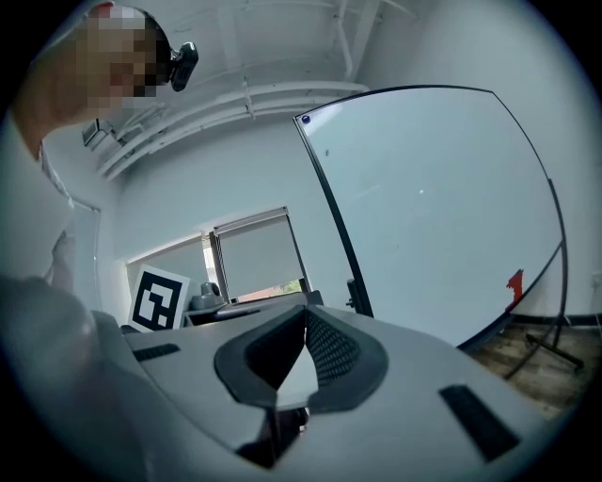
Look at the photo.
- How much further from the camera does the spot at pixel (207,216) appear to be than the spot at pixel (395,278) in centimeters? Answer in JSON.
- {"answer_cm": 87}
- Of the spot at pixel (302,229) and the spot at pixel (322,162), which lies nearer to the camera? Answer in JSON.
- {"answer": "spot at pixel (322,162)"}
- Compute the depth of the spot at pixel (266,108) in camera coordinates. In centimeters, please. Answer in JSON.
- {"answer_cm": 113}
